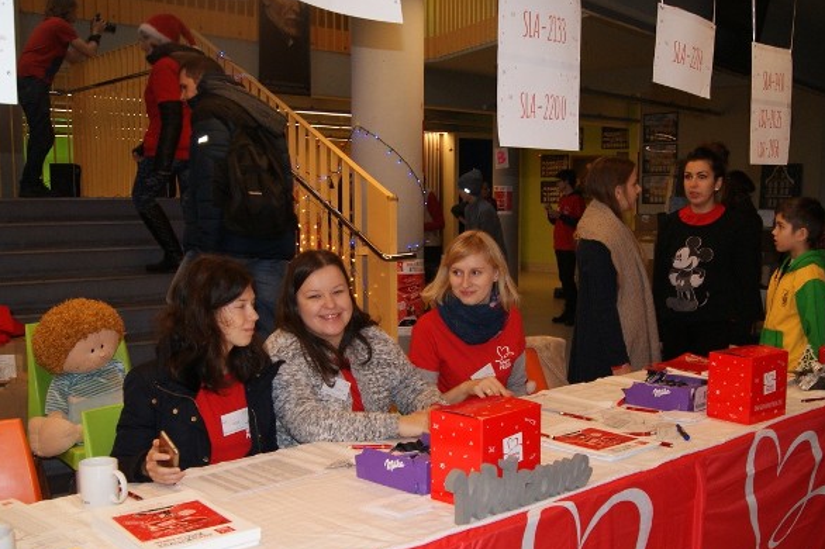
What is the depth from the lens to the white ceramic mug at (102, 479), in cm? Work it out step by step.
Edge pixels: (76, 482), (127, 482)
Actual size across the view ≈ 10.0 cm
Apparent size = 127 - 76 = 51 px
Focal length ≈ 910 px
Depth = focal length × actual size / apparent size = 910 × 10.0 / 51 = 178.4 cm
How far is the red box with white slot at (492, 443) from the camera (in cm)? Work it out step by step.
Edge pixels: (429, 450), (541, 450)
Actual size across the view ≈ 23.7 cm
Apparent size = 541 - 429 = 112 px
Depth = focal length × actual size / apparent size = 910 × 23.7 / 112 = 192.6 cm
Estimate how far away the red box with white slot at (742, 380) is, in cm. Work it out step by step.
Edge pixels: (707, 385), (787, 385)
Actual size across the view ≈ 23.3 cm
Apparent size = 787 - 707 = 80 px
Depth = focal length × actual size / apparent size = 910 × 23.3 / 80 = 265.0 cm
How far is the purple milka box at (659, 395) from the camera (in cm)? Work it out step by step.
Edge pixels: (623, 392), (706, 393)
Actual size across the view ≈ 25.4 cm
Apparent size = √((706 - 623)² + (393 - 392)²) = 83 px
Depth = focal length × actual size / apparent size = 910 × 25.4 / 83 = 278.5 cm
